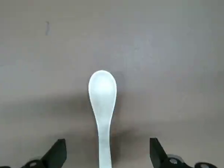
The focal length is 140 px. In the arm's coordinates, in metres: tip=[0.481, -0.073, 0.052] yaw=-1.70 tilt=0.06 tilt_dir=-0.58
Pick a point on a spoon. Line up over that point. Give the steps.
Spoon: at (102, 107)
Going straight down, the gripper lands at: (110, 128)
Error right in the picture: about -0.009 m
Error up in the picture: about 0.030 m
Picture right, in the arm's axes = (cos(yaw), sin(yaw)) = (cos(-1.70), sin(-1.70)) = (-0.129, -0.992)
Picture up, in the arm's axes = (-sin(yaw), cos(yaw)) = (0.992, -0.129)
Move = error right * picture right + error up * picture up = -0.009 * (-0.129, -0.992) + 0.030 * (0.992, -0.129) = (0.031, 0.005) m
Target = tip + move = (0.481, -0.073) + (0.031, 0.005) = (0.512, -0.068) m
Length of the move = sqrt(0.031^2 + 0.005^2) = 0.031 m
Lined up before moving (within 0.02 m)? 0.031 >= 0.02, so no
